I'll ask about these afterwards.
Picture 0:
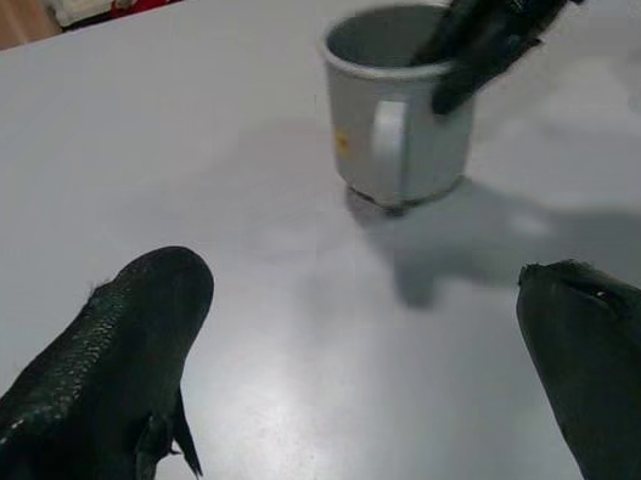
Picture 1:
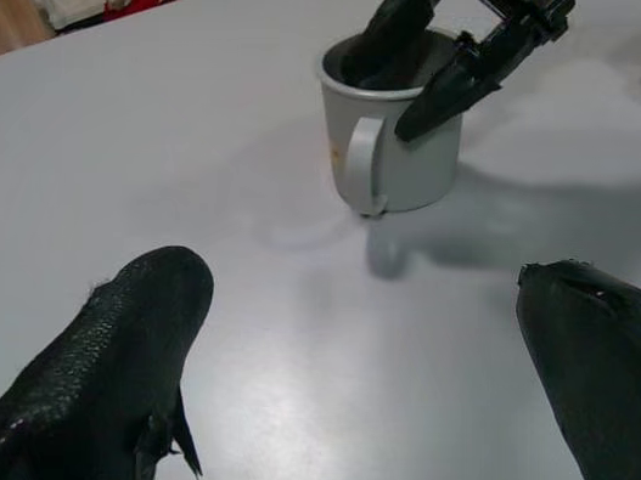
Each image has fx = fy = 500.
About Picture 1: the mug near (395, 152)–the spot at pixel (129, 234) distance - 18.2 cm.
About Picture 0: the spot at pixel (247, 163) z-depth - 36.3 cm.
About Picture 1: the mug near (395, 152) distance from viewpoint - 27.0 cm.
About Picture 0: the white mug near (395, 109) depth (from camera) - 24.1 cm.
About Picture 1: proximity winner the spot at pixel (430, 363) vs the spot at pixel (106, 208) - The spot at pixel (430, 363).
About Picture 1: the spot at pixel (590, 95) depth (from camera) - 37.3 cm.
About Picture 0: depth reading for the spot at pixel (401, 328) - 25.8 cm.
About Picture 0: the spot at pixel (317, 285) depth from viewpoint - 28.0 cm.
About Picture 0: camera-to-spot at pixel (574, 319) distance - 8.2 cm.
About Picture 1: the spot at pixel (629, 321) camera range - 7.1 cm.
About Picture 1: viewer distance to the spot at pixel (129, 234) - 32.5 cm.
